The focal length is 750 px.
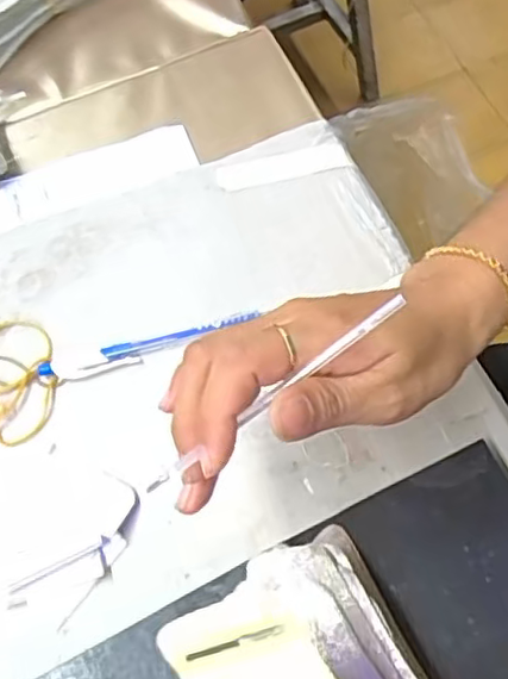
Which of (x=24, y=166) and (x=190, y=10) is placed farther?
(x=190, y=10)

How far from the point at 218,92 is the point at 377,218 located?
6.42 inches

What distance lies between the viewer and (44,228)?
48.0 centimetres

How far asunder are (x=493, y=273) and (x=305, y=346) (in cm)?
10.7

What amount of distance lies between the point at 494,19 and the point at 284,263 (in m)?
1.31

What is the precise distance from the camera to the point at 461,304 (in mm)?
322

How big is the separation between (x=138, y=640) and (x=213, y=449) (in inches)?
5.38

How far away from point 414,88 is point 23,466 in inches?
50.02

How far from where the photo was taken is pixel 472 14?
1.51 metres

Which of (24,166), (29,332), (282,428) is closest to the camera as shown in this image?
(282,428)

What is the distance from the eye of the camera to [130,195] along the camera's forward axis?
0.48 meters

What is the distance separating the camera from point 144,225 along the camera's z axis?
47.3cm

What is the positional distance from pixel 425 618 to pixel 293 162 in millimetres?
281

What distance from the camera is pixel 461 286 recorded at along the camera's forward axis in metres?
0.33

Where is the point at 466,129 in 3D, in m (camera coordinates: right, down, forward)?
(0.402, -0.396, 1.384)

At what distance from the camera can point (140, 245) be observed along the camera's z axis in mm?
467

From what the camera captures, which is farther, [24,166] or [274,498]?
[24,166]

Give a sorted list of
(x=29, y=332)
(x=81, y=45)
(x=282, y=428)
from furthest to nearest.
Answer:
(x=81, y=45)
(x=29, y=332)
(x=282, y=428)

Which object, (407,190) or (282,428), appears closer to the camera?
(282,428)

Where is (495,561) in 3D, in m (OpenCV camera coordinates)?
(0.112, 0.102, 0.354)

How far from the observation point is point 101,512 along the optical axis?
39.7 centimetres

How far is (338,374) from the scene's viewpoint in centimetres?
28.6

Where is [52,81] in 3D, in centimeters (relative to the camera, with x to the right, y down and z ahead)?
(-14.9, -19.2, 55.2)
